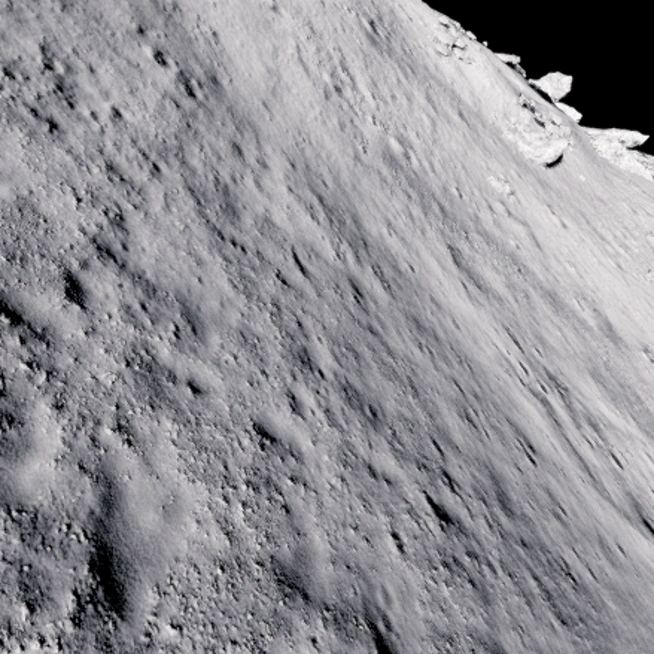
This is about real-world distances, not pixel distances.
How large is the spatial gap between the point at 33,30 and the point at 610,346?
85.1 feet

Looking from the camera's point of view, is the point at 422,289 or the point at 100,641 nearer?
the point at 100,641

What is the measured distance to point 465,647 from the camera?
314 inches

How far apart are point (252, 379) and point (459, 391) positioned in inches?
280

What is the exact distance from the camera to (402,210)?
19.3 metres

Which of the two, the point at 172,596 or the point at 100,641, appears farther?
the point at 172,596

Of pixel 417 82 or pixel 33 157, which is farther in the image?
pixel 417 82

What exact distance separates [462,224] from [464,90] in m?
18.6

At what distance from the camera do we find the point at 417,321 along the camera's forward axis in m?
14.5

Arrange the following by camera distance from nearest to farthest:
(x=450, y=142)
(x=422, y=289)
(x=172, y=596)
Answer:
(x=172, y=596), (x=422, y=289), (x=450, y=142)

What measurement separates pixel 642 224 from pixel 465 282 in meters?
31.3

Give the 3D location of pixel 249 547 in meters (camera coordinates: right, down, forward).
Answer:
(-1.05, 2.91, 6.48)

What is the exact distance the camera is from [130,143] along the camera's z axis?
9.97m

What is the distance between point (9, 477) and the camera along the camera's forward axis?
16.6 feet

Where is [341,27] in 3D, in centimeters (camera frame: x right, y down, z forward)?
(83, -1738, 2671)

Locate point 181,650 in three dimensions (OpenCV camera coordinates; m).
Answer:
(-1.58, 3.45, 5.25)

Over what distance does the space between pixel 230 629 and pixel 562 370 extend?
17.9 m

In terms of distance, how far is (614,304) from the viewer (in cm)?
2788

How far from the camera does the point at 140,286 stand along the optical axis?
7.92 meters

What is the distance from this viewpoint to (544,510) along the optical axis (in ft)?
40.8

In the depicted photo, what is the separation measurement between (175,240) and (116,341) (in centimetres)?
292

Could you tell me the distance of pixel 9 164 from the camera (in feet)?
24.6

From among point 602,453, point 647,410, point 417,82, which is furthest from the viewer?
point 417,82
